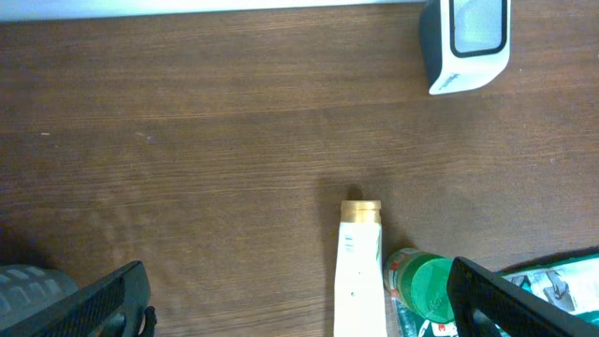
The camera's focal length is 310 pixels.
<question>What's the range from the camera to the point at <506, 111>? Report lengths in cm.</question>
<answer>43.1 cm.</answer>
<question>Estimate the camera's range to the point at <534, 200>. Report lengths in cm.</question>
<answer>41.7 cm.</answer>
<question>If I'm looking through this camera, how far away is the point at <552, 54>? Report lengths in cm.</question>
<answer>44.9 cm.</answer>
